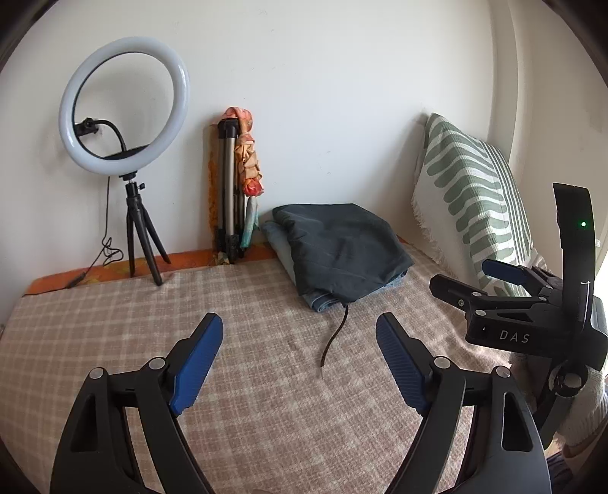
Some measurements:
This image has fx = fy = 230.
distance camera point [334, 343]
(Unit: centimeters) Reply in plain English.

Point [334, 343] appears at a camera distance of 34.1 cm.

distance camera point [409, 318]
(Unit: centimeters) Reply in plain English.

Point [409, 318] appears at a camera distance of 39.5 cm.

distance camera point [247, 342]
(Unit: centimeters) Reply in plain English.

Point [247, 342] appears at a camera distance of 32.6 cm.

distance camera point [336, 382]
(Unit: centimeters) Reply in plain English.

Point [336, 382] appears at a camera distance of 28.0 cm.

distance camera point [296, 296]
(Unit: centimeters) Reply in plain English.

Point [296, 296] appears at a camera distance of 42.7 cm.

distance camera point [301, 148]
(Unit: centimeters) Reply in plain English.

Point [301, 148] appears at a camera distance of 50.4 cm.

